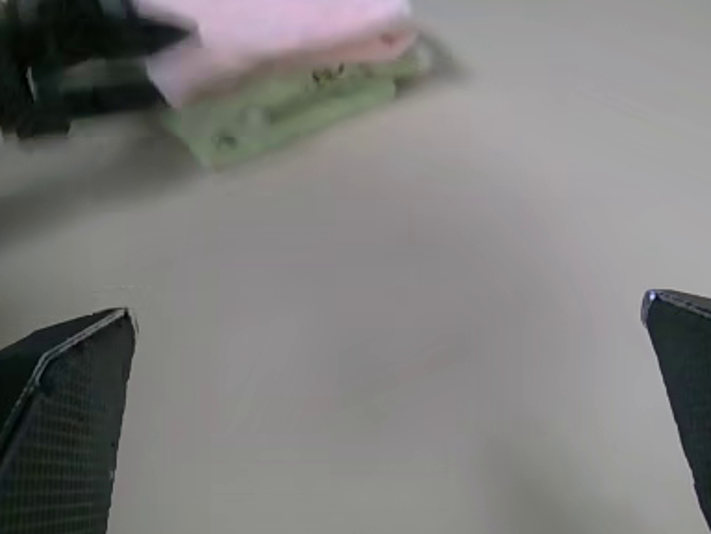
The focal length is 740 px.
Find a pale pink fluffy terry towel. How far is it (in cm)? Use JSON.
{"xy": [269, 2], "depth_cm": 43.2}
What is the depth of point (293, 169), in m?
0.428
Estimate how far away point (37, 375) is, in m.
0.071
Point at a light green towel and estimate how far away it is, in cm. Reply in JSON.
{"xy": [228, 128], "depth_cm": 42.3}
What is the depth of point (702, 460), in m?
0.088
